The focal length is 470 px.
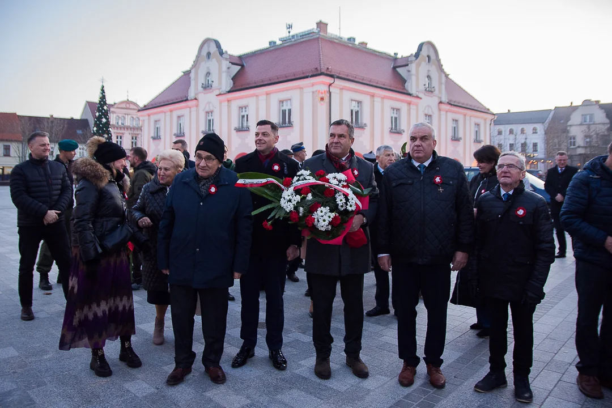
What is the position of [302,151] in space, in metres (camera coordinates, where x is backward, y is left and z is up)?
(-9.06, 0.07, 1.01)

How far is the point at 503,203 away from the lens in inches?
160

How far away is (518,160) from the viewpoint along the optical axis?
414cm

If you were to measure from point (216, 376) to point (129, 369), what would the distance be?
35.9 inches

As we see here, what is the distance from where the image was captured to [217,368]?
4.17m

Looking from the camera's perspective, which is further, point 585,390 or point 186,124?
point 186,124

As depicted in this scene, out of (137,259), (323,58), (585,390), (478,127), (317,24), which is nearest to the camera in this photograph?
(585,390)

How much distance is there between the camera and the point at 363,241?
4.28 meters

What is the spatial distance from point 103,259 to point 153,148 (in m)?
35.3

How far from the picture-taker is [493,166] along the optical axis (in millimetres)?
5602

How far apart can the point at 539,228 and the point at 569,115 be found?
8130 centimetres

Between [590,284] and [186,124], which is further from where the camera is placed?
[186,124]

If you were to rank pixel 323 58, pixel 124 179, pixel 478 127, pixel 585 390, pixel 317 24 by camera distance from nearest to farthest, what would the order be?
1. pixel 585 390
2. pixel 124 179
3. pixel 323 58
4. pixel 317 24
5. pixel 478 127

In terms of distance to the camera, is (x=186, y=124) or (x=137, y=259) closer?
(x=137, y=259)

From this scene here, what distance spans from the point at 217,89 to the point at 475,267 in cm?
3010

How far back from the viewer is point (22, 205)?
19.1ft

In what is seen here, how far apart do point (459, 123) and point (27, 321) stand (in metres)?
35.9

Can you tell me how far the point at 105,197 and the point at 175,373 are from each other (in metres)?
1.72

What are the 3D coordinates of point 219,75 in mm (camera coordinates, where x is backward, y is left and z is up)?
(-32250, 5980, 8824)

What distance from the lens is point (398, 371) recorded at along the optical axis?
14.5 ft

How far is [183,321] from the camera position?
4.24 metres

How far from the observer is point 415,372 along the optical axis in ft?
13.9

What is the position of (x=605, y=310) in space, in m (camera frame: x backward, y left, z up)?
(-4.20, -2.68, -0.96)
